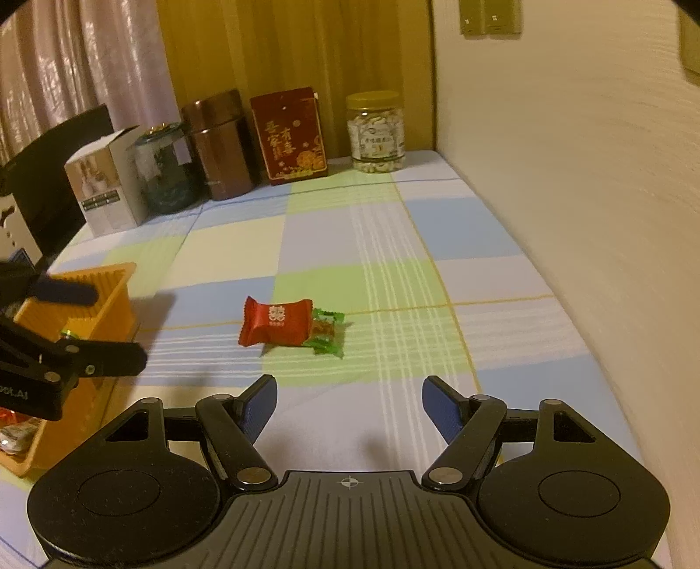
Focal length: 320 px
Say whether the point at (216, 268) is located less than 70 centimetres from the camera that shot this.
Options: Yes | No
Yes
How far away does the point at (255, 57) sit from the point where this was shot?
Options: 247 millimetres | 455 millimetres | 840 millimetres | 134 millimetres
455 millimetres
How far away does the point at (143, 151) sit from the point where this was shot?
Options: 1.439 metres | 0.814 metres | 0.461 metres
0.461 metres
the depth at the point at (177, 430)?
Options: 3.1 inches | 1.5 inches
3.1 inches
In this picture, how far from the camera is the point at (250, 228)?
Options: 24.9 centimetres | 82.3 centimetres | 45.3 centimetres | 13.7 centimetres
45.3 centimetres
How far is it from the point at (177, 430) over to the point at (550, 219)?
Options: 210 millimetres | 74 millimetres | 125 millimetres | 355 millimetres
355 millimetres
